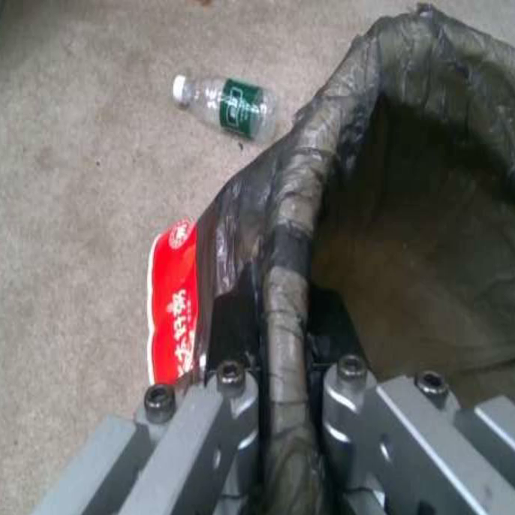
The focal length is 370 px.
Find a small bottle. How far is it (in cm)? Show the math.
Position in the image: (240, 107)
Edge pixels: (173, 84), (275, 120)
Size in pixels = √((275 - 173)² + (120 - 84)²) = 108 px
Real size ≈ 17.3 cm
Distance from the camera = focal length × real size / size in pixels = 370 × 17.3 / 108 = 59.3 cm
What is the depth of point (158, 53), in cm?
69.1
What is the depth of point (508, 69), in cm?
16.3
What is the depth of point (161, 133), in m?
0.60
